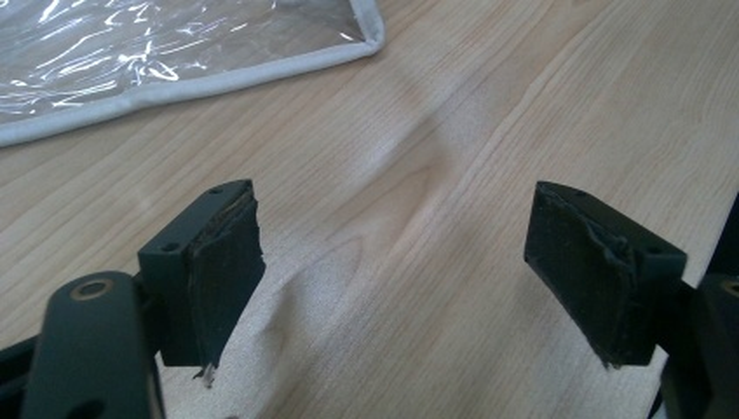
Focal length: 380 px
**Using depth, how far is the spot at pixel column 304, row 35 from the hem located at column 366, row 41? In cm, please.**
My estimate is 3.2 cm.

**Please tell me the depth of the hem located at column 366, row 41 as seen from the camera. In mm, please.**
Looks like 176 mm.

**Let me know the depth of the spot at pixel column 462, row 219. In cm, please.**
The spot at pixel column 462, row 219 sits about 14.1 cm away.

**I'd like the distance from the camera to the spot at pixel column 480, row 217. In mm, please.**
I'd say 142 mm.

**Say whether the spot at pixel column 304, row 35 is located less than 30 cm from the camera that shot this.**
yes

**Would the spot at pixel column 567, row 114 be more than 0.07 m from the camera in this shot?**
yes

